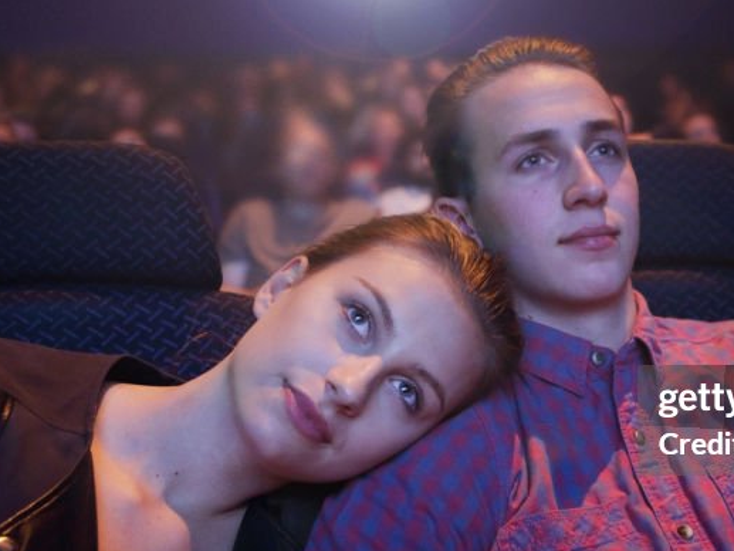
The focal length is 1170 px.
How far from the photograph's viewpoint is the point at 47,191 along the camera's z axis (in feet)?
4.72

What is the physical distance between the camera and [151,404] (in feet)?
4.08

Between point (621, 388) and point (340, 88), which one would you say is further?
point (340, 88)

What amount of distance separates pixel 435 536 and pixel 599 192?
41 centimetres

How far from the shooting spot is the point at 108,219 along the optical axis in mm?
1441

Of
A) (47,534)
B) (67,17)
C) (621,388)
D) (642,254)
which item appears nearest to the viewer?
(47,534)

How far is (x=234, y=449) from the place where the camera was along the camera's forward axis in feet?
3.94

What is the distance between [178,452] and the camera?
121 centimetres

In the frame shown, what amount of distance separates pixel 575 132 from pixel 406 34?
348 centimetres

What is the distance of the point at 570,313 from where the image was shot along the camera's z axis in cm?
132

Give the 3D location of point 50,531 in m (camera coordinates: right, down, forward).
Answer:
(-0.28, 0.23, 1.08)

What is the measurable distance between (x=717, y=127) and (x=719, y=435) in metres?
3.93

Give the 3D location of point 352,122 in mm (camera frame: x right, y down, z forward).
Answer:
(-53, -607, 4681)

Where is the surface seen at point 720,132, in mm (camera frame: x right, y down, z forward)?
(1514, -614, 4885)

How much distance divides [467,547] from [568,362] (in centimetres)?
26

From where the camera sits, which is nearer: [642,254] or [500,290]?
[500,290]

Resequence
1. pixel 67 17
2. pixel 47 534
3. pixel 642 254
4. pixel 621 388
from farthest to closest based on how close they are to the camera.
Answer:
pixel 67 17, pixel 642 254, pixel 621 388, pixel 47 534

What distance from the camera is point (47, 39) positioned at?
4.55 meters

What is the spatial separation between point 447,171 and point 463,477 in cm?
42

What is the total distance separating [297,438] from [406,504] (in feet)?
0.44

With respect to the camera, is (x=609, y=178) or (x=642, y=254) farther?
(x=642, y=254)

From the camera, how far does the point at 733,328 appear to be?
4.52 ft

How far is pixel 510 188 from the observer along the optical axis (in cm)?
131
